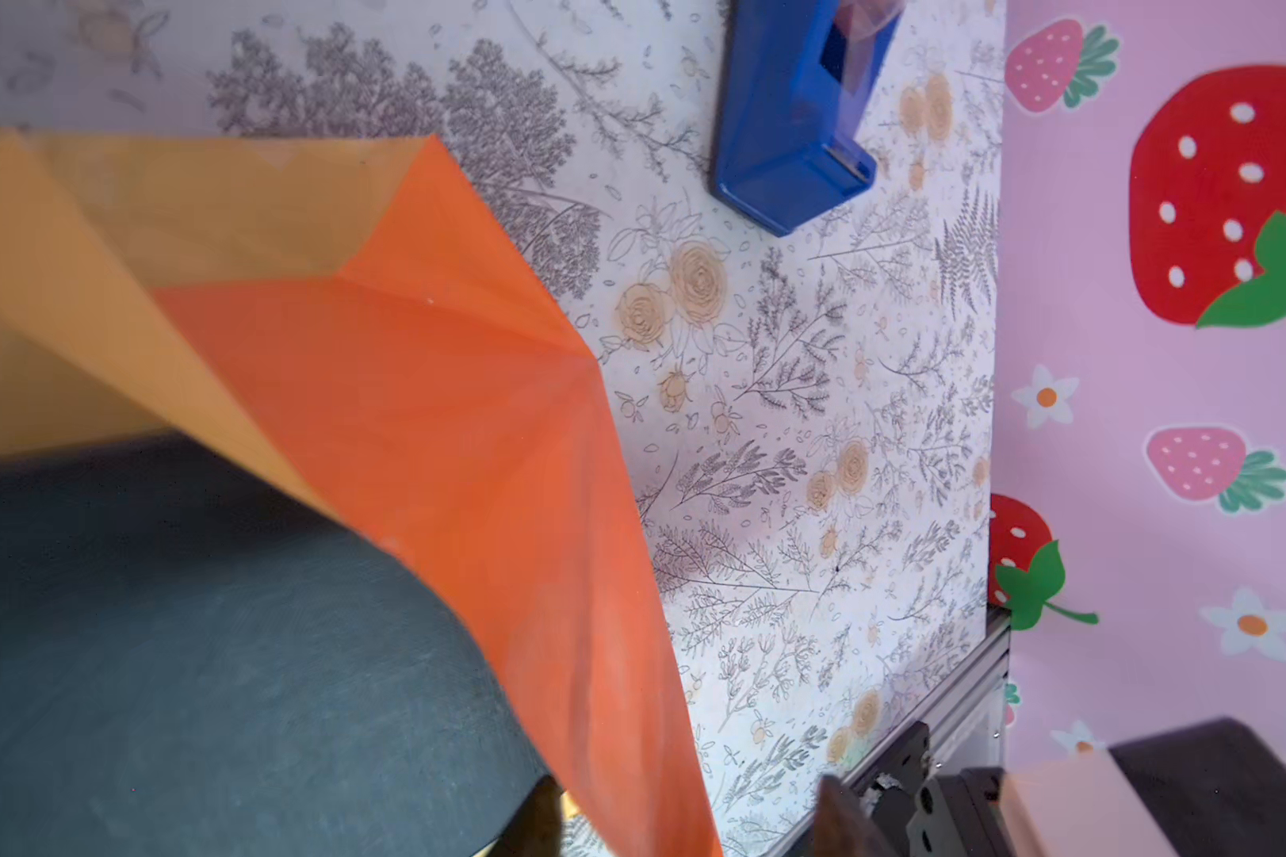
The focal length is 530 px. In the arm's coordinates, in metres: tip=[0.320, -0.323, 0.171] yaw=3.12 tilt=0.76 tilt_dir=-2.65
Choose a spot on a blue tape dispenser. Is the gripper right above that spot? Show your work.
Blue tape dispenser: pixel (794, 166)
Where the gripper would land: (432, 594)
Gap right in the picture ≈ 0.151 m
Gap up in the picture ≈ 0.176 m
Picture right, in the arm's axes = (cos(yaw), sin(yaw)) = (cos(3.12), sin(3.12)) = (-1.000, 0.022)
Picture up, in the arm's axes = (-sin(yaw), cos(yaw)) = (-0.022, -1.000)
Move = gap right × picture right + gap up × picture up = 0.151 × (-1.000, 0.022) + 0.176 × (-0.022, -1.000) = (-0.155, -0.173) m
Goal = tip + move = (0.320, -0.323) + (-0.155, -0.173) = (0.165, -0.496) m
Length of the move = √((-0.155)² + (-0.173)²) = 0.232 m
Lined up (within 0.02 m)? 0.232 ≥ 0.02, so no
